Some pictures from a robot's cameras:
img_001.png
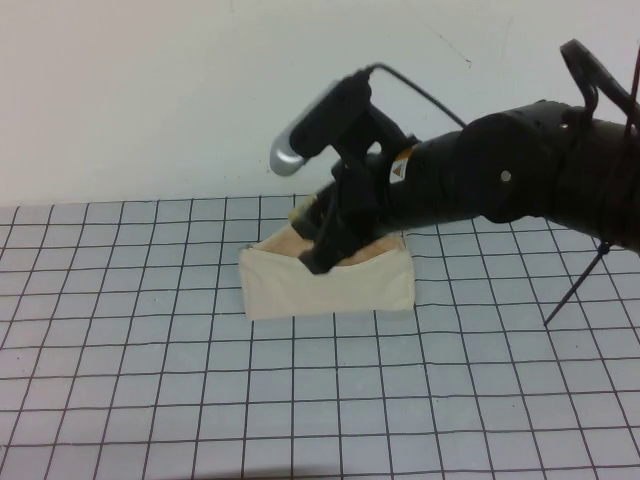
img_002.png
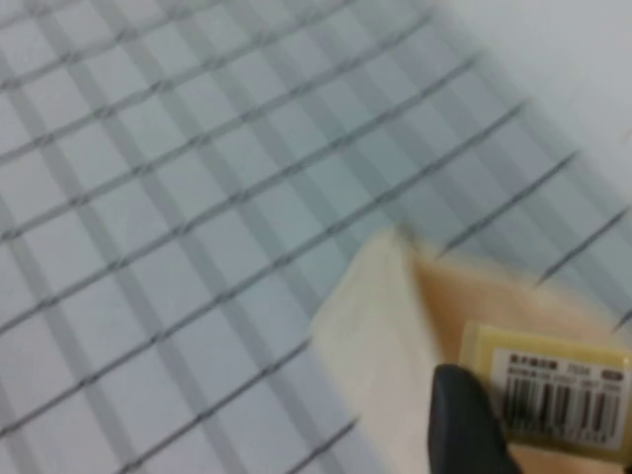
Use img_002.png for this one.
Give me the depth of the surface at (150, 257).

Around 13.8 inches.

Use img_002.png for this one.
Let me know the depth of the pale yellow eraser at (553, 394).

Around 4.5 inches.

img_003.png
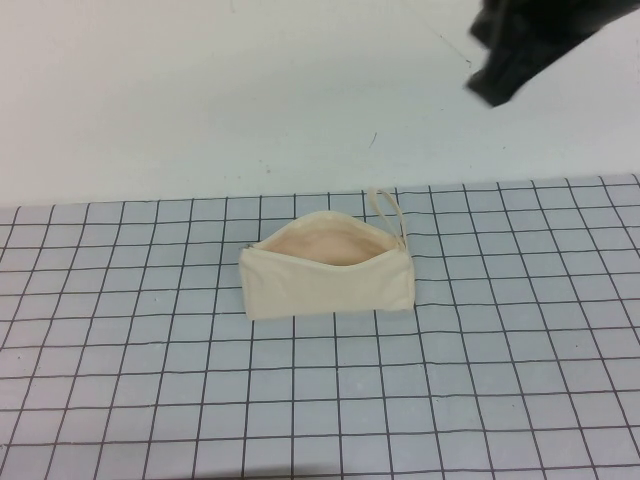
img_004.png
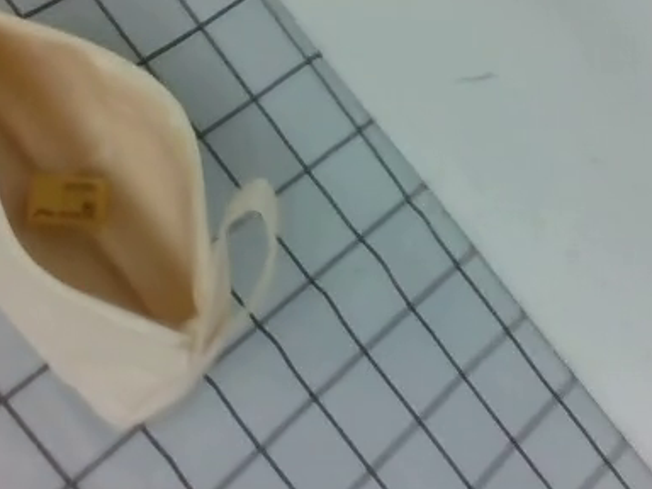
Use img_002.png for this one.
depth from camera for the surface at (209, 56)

Around 16.8 inches.

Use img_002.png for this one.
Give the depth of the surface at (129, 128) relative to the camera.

Around 15.4 inches.

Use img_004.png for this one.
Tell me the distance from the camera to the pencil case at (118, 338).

Around 15.3 inches.

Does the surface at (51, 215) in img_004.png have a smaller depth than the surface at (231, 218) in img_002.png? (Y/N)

N.

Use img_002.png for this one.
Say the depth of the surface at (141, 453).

Around 11.9 inches.

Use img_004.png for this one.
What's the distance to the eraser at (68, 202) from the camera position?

Around 18.4 inches.

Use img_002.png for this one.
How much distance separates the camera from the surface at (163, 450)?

Around 12.0 inches.

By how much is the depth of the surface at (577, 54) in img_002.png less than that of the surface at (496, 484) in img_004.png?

7.4 inches.

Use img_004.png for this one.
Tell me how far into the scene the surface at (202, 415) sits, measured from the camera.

Around 19.7 inches.

